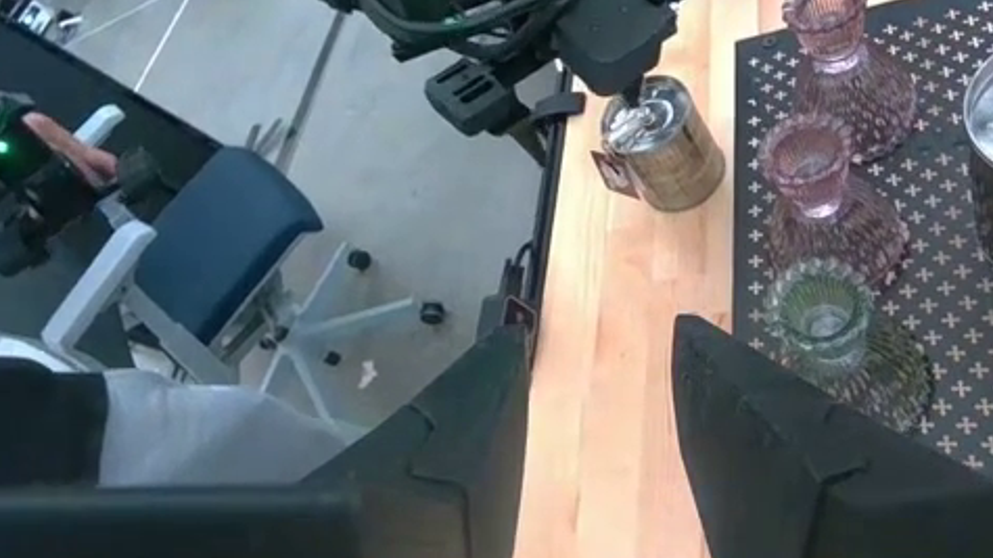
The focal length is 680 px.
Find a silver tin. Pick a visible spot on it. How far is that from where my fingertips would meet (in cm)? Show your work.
Where the fingertips would meet: at (604, 345), depth: about 10.9 cm
Silver tin: at (655, 132), depth: about 48.9 cm
Forward = object depth - fingertip depth = 48.9 - 10.9 = 38.0 cm
Right of the fingertips: about 7.4 cm
Down from the fingertips: about -8.9 cm
Straight-line distance = sqrt(forward^2 + right^2 + down^2) = sqrt(38.0^2 + 7.4^2 + (-8.9)^2) = 39.7 cm
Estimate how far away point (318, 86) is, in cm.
281.1
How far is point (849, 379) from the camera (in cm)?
28.2
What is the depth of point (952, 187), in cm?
33.7
